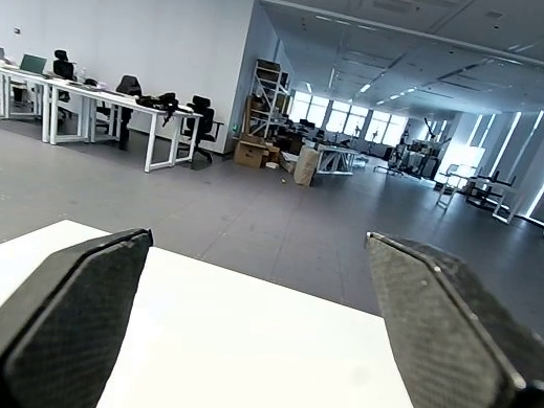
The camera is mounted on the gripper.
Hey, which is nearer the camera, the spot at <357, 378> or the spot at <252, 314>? spot at <357, 378>
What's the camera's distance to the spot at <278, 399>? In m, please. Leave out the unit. 0.296
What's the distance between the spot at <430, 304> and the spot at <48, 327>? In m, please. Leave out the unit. 0.072
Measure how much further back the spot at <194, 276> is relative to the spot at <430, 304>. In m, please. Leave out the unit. 0.396
